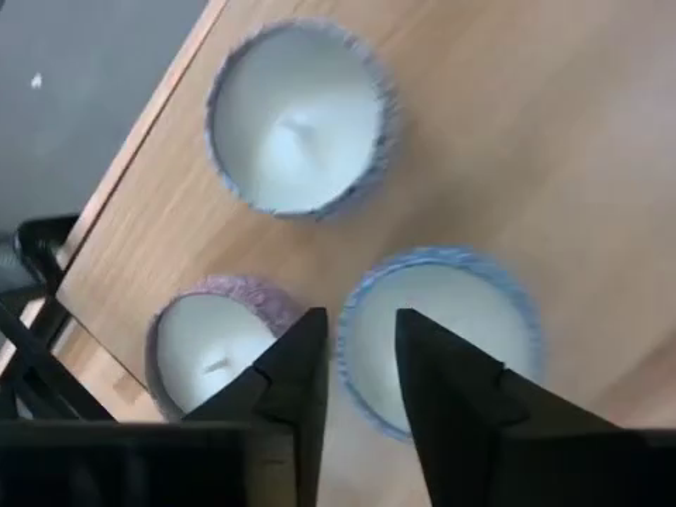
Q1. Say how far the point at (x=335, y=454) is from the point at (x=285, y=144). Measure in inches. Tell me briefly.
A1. 4.8 inches

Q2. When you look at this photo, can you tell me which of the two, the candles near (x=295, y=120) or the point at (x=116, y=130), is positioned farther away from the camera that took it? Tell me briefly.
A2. Probably the point at (x=116, y=130).

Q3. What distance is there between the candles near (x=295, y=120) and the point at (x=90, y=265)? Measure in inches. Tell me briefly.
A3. Roughly 4.9 inches.

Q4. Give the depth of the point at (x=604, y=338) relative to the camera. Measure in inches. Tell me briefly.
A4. Roughly 5.9 inches.

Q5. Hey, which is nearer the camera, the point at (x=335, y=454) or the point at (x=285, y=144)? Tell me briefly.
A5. Going with the point at (x=285, y=144).

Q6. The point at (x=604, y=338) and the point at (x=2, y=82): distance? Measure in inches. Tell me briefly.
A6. About 72.9 inches.

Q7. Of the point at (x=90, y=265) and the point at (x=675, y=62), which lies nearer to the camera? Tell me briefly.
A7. Closer: the point at (x=675, y=62)

